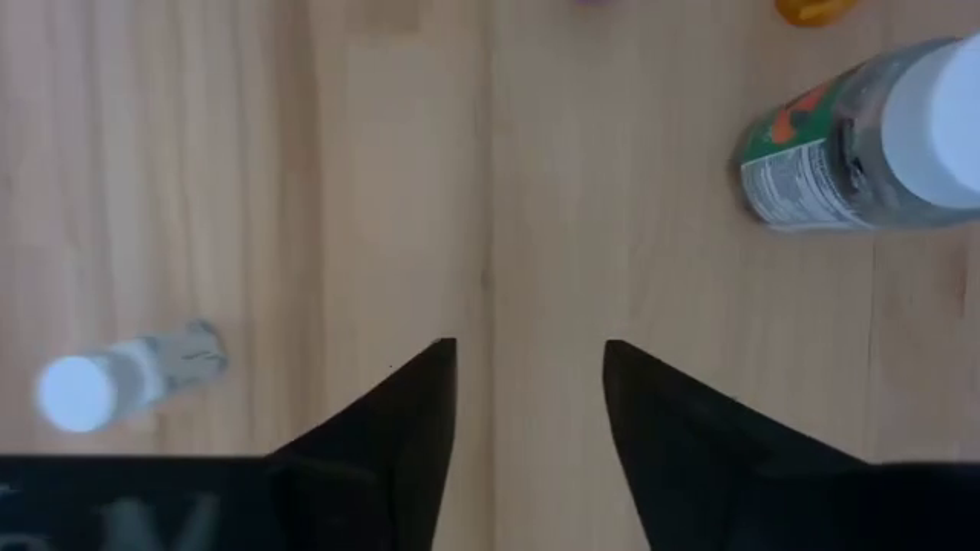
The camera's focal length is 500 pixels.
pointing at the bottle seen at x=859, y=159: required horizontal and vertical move Right 0.111m, up 0.037m
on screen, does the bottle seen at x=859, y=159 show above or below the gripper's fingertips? Above
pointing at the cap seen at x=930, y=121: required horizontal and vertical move Right 0.114m, up 0.050m
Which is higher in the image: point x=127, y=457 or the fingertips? The fingertips
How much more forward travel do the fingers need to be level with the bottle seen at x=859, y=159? 0.070m
